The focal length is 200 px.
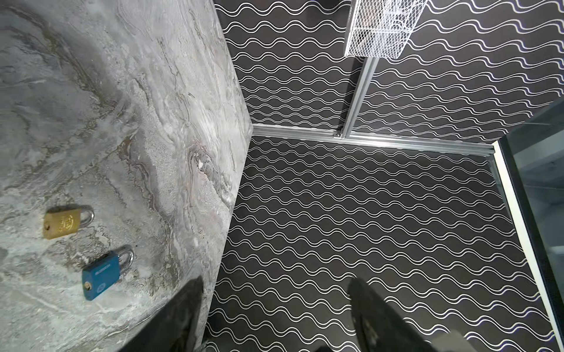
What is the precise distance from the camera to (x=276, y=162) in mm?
840

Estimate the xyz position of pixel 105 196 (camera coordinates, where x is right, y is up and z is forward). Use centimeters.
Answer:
(-21.9, -3.8, 25.1)

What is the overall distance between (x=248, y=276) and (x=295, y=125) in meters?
0.570

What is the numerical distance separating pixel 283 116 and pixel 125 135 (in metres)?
0.611

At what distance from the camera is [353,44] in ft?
1.285

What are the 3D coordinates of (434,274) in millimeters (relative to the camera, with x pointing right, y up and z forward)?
(470, -305, 588)

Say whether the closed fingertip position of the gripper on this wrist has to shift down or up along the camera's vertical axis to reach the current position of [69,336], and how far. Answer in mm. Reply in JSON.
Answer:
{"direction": "down", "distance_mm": 135}

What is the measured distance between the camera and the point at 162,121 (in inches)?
13.11

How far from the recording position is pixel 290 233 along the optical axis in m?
0.702

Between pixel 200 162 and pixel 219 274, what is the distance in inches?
16.37

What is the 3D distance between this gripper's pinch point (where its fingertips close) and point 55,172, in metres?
0.250

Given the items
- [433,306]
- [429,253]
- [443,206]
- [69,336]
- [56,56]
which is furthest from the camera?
[443,206]

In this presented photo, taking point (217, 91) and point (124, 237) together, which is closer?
point (124, 237)

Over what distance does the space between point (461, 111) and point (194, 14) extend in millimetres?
804

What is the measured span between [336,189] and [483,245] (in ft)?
1.482

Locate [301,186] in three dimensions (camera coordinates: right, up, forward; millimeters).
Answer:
(95, -79, 777)

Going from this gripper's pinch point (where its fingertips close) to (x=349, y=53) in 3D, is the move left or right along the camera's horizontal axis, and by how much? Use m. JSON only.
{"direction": "right", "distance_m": 0.152}

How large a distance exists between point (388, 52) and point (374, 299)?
451 mm

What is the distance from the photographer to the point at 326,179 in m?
0.774

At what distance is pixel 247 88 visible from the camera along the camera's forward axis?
0.709 metres

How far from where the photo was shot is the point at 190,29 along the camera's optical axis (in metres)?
0.379

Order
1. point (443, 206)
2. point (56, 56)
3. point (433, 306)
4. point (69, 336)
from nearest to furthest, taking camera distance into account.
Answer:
point (56, 56) < point (69, 336) < point (433, 306) < point (443, 206)

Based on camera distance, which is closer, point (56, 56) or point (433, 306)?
point (56, 56)

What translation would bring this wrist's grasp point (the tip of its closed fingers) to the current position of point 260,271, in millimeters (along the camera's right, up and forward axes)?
(-56, -283, 568)

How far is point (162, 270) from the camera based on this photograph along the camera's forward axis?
372mm

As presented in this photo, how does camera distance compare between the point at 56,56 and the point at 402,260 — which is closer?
the point at 56,56

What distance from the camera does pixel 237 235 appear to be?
726 millimetres
